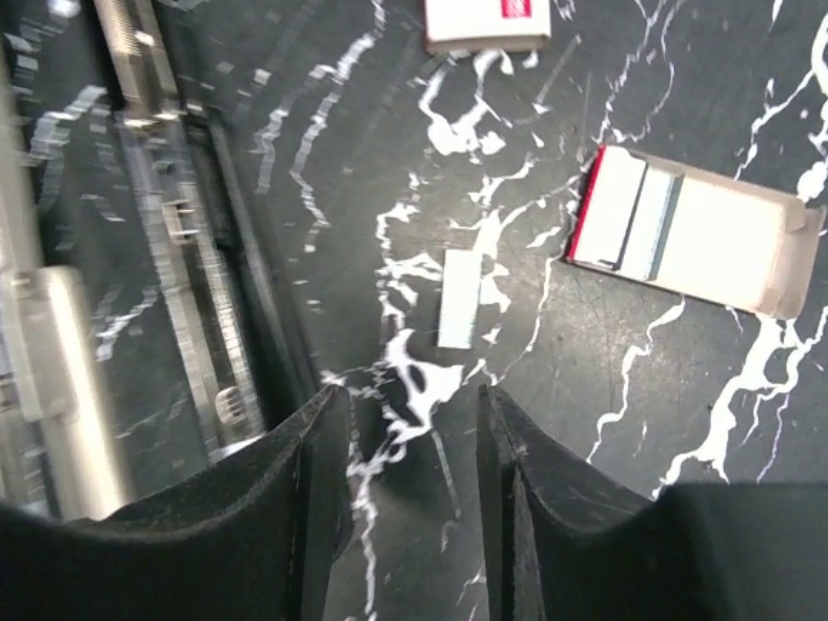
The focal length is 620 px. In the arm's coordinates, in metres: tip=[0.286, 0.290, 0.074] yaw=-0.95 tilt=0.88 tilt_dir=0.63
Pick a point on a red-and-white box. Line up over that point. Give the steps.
Red-and-white box: at (484, 13)
Going straight down, the gripper lands at: (418, 379)
Gap right in the picture ~ 0.022 m
Gap up in the picture ~ 0.116 m
Picture right, in the arm's axes = (cos(yaw), sin(yaw)) = (cos(-0.95), sin(-0.95)) = (0.582, -0.813)
Picture up, in the arm's axes = (-sin(yaw), cos(yaw)) = (0.813, 0.582)
Move = gap right * picture right + gap up * picture up = 0.022 * (0.582, -0.813) + 0.116 * (0.813, 0.582) = (0.107, 0.050) m
Target = tip + move = (0.286, 0.290) + (0.107, 0.050) = (0.393, 0.340) m
Length of the move = sqrt(0.107**2 + 0.050**2) = 0.118 m
Lined up already (within 0.02 m)? 0.118 >= 0.02, so no
